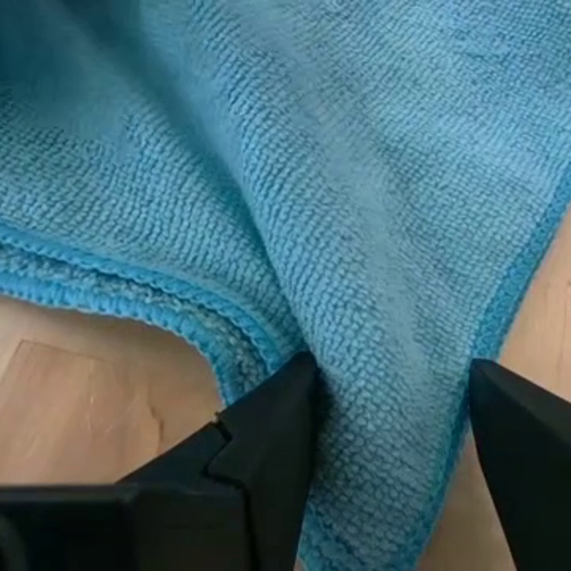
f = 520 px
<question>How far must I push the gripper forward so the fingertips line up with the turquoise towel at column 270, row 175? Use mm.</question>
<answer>9 millimeters</answer>
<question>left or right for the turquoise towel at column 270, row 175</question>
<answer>left</answer>
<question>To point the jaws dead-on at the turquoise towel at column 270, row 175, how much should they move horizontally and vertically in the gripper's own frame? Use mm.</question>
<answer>26 millimeters to the left; 42 millimeters up</answer>
